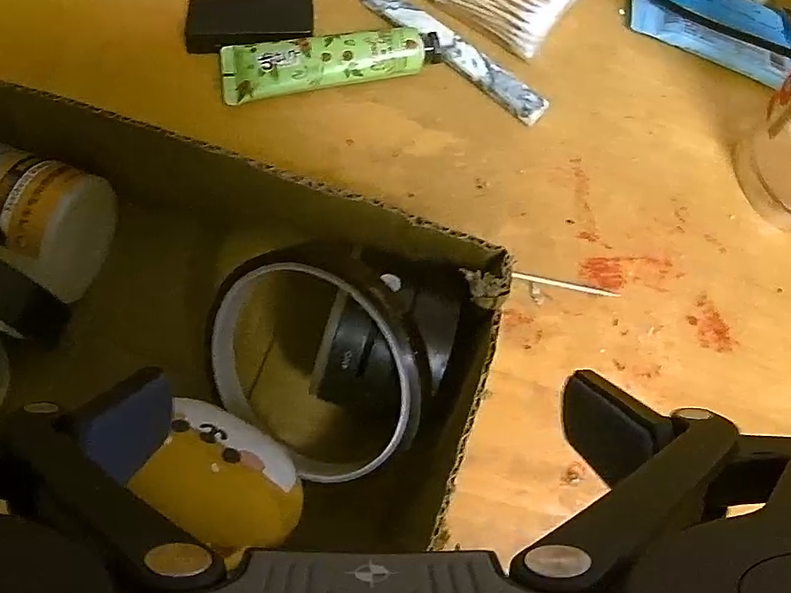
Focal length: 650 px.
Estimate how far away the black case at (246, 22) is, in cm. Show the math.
Physical span ≈ 6.8 cm
Edges: (183, 24), (314, 20)
Apparent span = √((314 − 183)² + (24 − 20)²) = 131 px
Distance from the camera = focal length × physical span ÷ apparent span = 650 × 6.8 ÷ 131 = 33.7 cm
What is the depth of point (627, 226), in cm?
30.0
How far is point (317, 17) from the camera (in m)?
0.342
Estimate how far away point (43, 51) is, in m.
0.322
